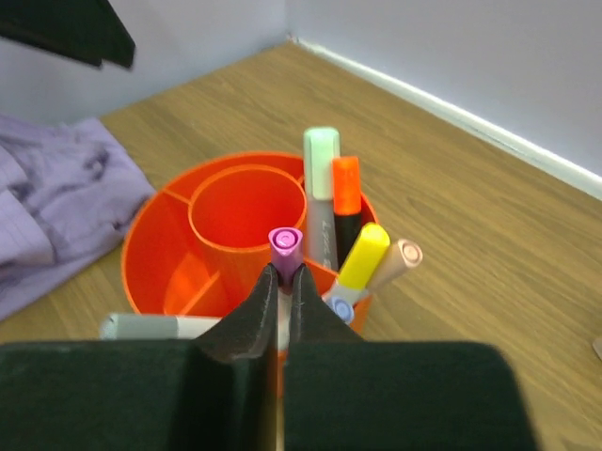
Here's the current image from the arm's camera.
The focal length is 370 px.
What is the distance between the camera and the surface at x=202, y=69 in mm? Answer in a sentence. -> I'd say 574 mm.
Compute the depth of the surface at x=306, y=79 in camera coordinates. [mm] Answer in a sentence. -> That's 516 mm.
Measure the surface at x=202, y=69 to the surface at x=256, y=15, straight line. [mm] Tell me briefly. -> Roughly 125 mm in a straight line.
Distance from camera to the surface at x=179, y=371: does it exceed 70 mm? -> Nope.
